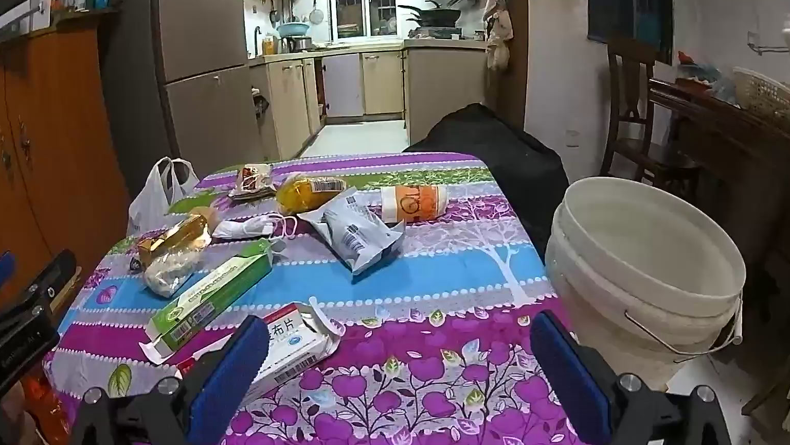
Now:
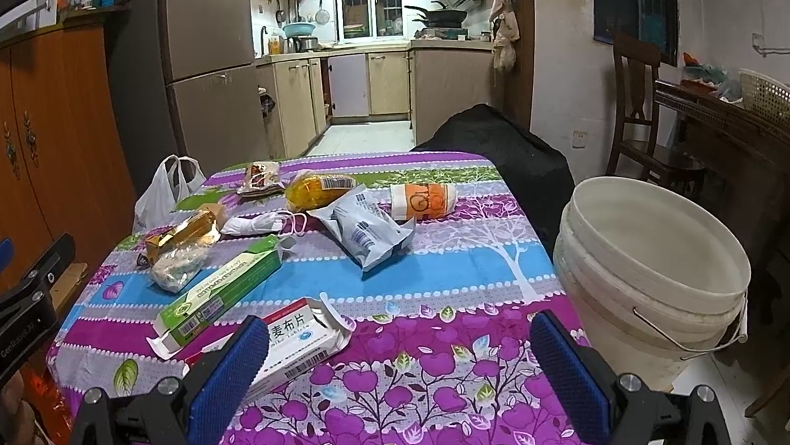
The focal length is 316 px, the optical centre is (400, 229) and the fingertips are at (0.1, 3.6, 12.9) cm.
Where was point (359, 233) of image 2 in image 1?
[349, 236]
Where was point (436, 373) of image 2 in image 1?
[425, 378]
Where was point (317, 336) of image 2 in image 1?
[306, 340]
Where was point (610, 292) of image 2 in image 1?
[601, 295]
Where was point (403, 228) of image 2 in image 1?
[393, 231]
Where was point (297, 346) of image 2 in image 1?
[286, 351]
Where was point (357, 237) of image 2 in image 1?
[347, 241]
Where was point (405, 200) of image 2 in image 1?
[395, 202]
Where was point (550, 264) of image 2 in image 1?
[541, 267]
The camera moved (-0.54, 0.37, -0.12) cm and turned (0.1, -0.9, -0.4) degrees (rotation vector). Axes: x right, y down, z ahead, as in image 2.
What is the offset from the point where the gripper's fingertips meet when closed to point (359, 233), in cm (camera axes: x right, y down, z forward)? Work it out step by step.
Match in image 1: (349, 236)
Lens distortion: small
Corrected for the turn = (349, 236) rotated by (-0.1, 0.9, 0.4) degrees = (354, 236)
Parallax in x = 354 - 359 = -5 px, too small to triangulate
Depth ≈ 32.0 cm
Right of the camera = (x - centre x) × depth / focal length = (359 - 400) × 32.0 / 316 = -4.2 cm
Down from the camera = (y - centre y) × depth / focal length = (233 - 229) × 32.0 / 316 = 0.4 cm
Offset = (right, down, depth) - fingertips = (-4.2, 0.4, 32.0) - (0.1, 3.6, 12.9) = (-4.3, -3.2, 19.1) cm
Between the fingers? no
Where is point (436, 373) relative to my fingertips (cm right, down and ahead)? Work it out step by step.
Match in image 1: (425, 378)
Lens distortion: small
Corrected for the turn = (425, 378) rotated by (-0.1, 0.9, 0.4) degrees = (429, 379)
Parallax in x = 429 - 436 = -7 px, too small to triangulate
Depth ≈ 20.6 cm
Right of the camera ≈ 2.5 cm
Down from the camera ≈ 10.2 cm
Offset = (right, down, depth) - fingertips = (2.5, 10.2, 20.6) - (0.1, 3.6, 12.9) = (2.4, 6.6, 7.7) cm
Between the fingers? no
